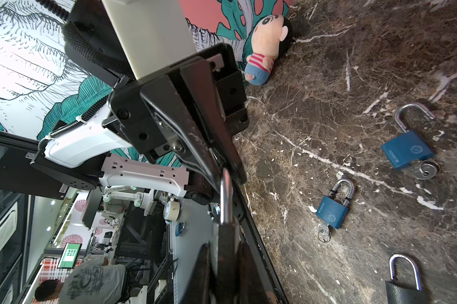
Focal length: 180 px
> So how far away from us is the padlock near [332, 212] in this picture? Tell me briefly.
The z-distance from the camera to the padlock near [332, 212] is 10.8 inches.
> Actual length of the padlock near [332, 212], please. Tell me briefly.
Measured end to end, the padlock near [332, 212] is approximately 2.8 inches.
